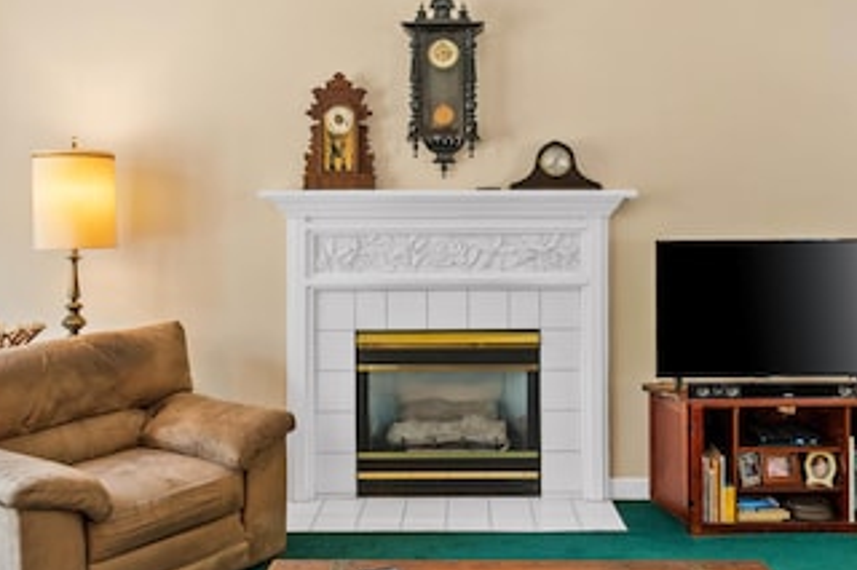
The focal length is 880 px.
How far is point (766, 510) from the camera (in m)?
3.701
